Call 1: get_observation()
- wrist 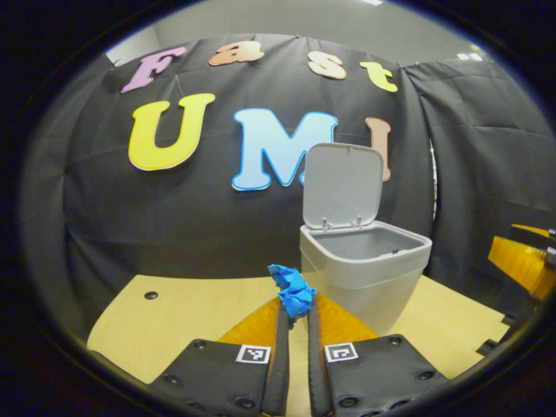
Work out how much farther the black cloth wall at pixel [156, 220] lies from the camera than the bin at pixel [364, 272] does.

33.5 centimeters

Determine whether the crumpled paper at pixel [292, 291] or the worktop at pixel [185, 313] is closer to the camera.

the crumpled paper

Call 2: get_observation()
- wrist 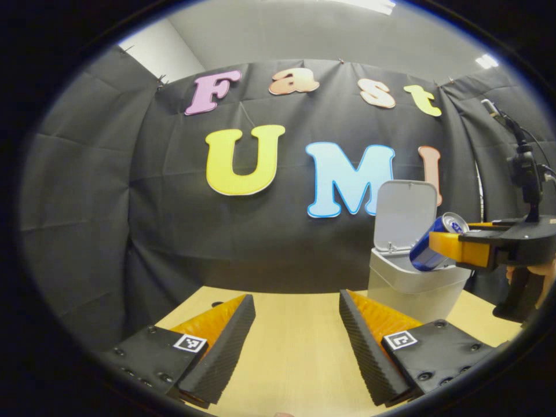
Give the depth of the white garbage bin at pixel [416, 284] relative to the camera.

23.4 centimeters

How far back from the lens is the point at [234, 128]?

72.6 centimeters

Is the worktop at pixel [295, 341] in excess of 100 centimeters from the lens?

no

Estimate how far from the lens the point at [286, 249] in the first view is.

66.2 centimeters

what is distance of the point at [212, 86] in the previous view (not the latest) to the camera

52.0 centimeters

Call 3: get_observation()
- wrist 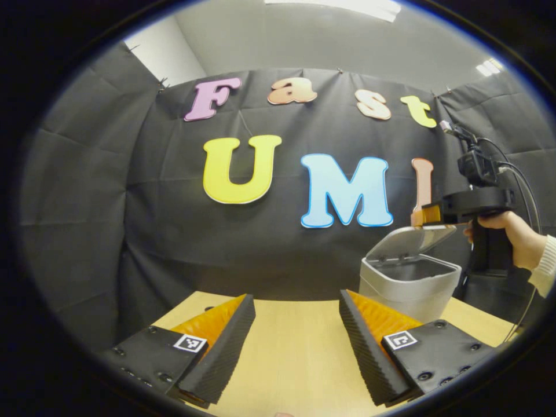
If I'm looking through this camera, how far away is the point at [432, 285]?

23.5 centimeters

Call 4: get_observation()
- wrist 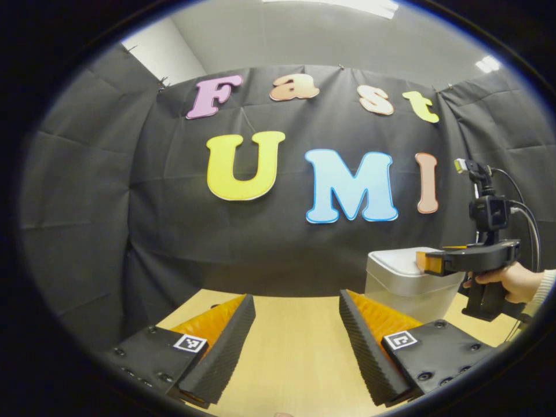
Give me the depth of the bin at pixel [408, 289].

25.7 centimeters

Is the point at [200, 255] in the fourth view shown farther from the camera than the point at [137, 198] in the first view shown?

yes

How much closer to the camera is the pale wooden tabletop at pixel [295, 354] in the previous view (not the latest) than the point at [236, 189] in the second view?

35.4 centimeters

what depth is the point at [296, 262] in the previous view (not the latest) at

69.9 centimeters

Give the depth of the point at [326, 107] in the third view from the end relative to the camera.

68.5 centimeters

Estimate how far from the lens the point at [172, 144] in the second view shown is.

75.4 centimeters

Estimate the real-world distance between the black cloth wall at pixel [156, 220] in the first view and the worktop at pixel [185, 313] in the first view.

36.3 centimeters

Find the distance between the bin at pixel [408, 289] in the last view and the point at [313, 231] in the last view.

46.4 centimeters

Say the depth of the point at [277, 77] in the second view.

71.6 centimeters

